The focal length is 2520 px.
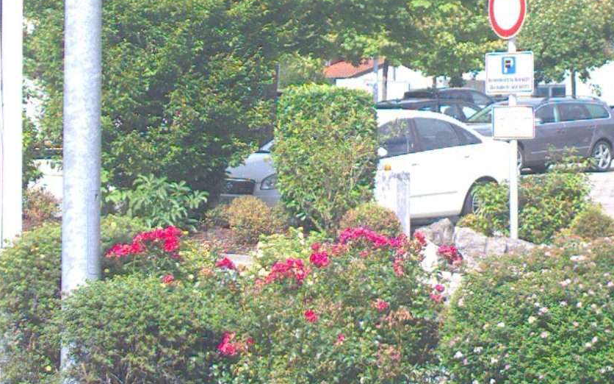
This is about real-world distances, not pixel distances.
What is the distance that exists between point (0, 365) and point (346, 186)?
1158cm

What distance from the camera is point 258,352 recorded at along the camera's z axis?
11.6 meters

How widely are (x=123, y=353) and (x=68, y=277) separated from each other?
1161 mm

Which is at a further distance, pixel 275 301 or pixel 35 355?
pixel 35 355

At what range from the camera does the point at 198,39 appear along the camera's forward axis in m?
26.3

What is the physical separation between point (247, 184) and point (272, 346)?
643 inches

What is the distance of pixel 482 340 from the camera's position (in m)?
10.6

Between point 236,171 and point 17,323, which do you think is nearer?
point 17,323

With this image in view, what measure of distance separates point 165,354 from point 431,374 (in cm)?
142

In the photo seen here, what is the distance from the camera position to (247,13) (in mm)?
26375

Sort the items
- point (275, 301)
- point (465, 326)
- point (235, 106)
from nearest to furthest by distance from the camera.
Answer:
point (465, 326), point (275, 301), point (235, 106)

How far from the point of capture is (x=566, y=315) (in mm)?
10264

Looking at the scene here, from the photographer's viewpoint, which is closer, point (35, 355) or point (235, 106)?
point (35, 355)

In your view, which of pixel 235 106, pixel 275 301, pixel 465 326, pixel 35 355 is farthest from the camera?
pixel 235 106

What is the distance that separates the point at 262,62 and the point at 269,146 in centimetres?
100

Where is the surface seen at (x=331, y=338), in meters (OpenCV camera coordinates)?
(0.11, 0.63, 10.93)

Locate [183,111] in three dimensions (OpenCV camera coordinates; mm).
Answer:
(-1326, -856, 26933)

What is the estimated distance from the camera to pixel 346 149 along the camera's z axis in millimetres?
24905

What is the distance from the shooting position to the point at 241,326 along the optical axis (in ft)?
38.5

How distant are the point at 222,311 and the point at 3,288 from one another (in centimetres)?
243

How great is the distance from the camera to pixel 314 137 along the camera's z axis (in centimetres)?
2591

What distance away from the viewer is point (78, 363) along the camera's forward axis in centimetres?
1289

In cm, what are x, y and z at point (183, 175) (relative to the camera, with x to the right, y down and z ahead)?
(-131, -17, 2673)
